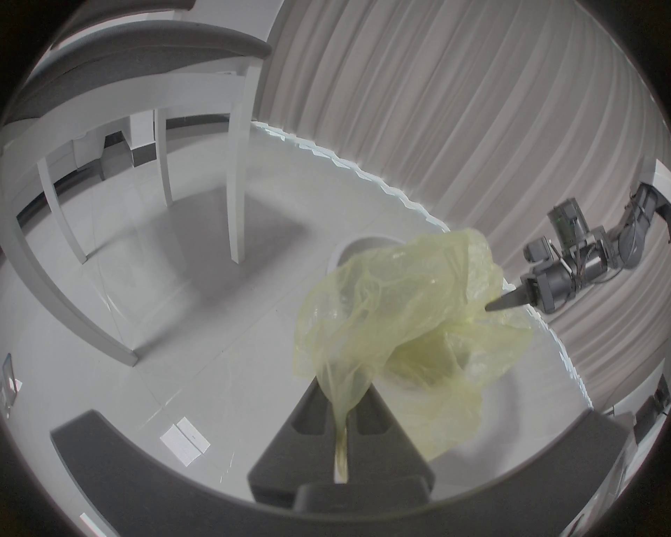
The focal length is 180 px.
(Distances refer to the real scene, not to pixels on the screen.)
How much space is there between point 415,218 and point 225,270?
1.077 m

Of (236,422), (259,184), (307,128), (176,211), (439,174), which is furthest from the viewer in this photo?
(307,128)

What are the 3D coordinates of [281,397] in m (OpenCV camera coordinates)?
(-0.099, 0.230, 0.278)

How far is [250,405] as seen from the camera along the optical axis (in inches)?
9.83

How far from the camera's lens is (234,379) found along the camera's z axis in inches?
10.54

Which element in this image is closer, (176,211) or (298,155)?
(176,211)

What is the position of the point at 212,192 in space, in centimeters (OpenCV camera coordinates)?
(-46.7, -29.0, 57.1)

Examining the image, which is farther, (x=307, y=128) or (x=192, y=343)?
(x=307, y=128)

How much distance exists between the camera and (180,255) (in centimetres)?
37.7

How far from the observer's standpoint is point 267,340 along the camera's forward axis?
1.112ft

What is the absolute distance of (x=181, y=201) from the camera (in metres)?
0.489

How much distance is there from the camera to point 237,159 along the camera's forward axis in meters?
0.248

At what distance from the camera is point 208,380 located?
0.812ft

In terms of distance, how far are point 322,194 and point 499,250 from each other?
124.4cm

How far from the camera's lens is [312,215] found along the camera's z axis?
26.82 inches

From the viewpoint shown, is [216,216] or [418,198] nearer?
[216,216]

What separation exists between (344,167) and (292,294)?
1.191 m

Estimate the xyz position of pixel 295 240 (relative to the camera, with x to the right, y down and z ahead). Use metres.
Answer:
(-0.128, -0.093, 0.559)

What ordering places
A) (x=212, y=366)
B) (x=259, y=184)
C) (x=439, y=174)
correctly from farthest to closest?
1. (x=439, y=174)
2. (x=259, y=184)
3. (x=212, y=366)

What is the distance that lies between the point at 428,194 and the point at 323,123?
97.6 cm

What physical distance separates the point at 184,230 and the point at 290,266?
1.124ft

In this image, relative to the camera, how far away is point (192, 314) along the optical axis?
0.308m

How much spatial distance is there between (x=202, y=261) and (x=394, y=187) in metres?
1.274
